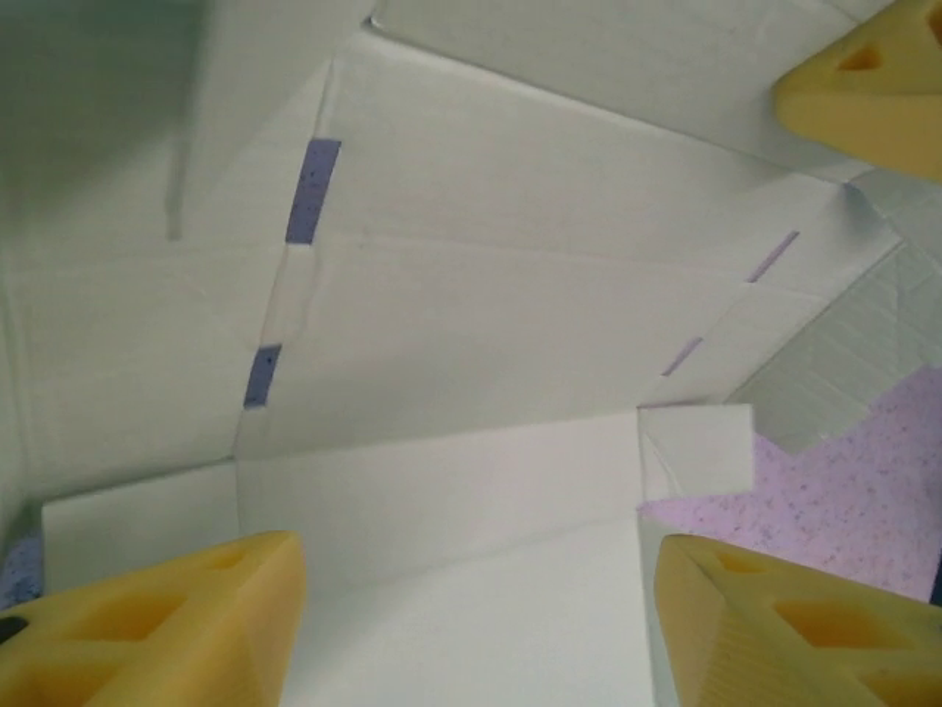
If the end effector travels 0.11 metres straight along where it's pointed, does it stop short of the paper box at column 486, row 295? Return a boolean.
false
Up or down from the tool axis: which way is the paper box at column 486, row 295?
up
